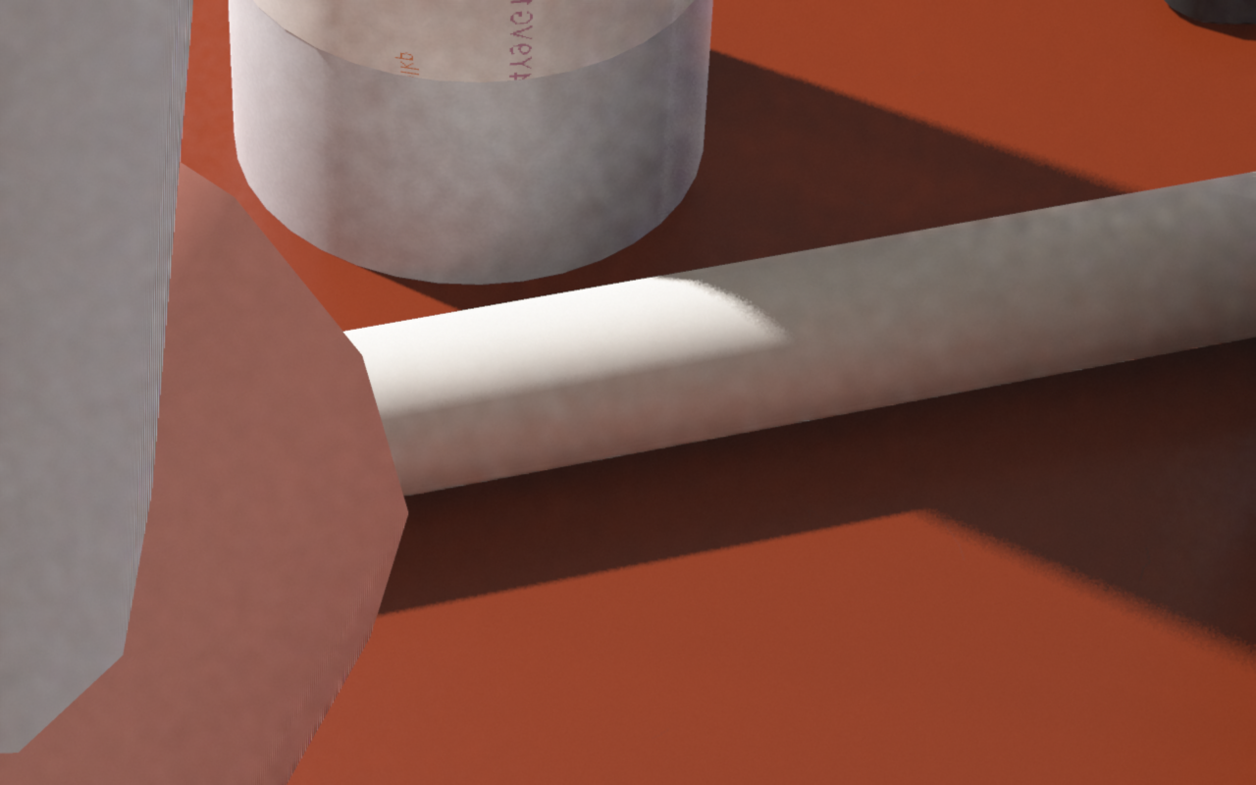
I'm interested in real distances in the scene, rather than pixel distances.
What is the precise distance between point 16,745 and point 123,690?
14 millimetres

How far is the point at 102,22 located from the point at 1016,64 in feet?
1.283

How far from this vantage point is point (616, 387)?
0.538 meters

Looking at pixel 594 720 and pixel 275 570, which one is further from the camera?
pixel 594 720

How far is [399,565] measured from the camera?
21.19 inches

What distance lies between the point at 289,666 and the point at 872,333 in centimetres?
22.6

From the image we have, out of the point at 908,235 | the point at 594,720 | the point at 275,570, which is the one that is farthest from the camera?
the point at 908,235

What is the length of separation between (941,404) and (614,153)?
0.063 meters

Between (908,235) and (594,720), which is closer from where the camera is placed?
(594,720)

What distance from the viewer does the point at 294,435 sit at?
1.089 feet

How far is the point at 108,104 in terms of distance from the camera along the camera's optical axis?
258mm

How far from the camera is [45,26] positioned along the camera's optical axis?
9.61 inches

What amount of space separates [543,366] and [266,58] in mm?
73

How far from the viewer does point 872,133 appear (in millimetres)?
613

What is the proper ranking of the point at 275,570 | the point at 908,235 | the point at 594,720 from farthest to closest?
1. the point at 908,235
2. the point at 594,720
3. the point at 275,570

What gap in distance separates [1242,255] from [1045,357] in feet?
0.110

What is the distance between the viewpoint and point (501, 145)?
1.851 ft

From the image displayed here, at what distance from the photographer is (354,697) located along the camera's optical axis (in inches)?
20.45

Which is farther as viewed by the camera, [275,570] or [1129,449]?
[1129,449]

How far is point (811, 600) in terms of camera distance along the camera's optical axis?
21.11 inches

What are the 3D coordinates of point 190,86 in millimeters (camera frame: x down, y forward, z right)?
(-50, 615, -71)

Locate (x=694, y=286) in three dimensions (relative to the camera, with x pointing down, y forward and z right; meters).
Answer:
(-0.015, 0.546, 0.010)

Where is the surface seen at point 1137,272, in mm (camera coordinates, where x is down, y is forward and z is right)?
(-18, 557, 75)
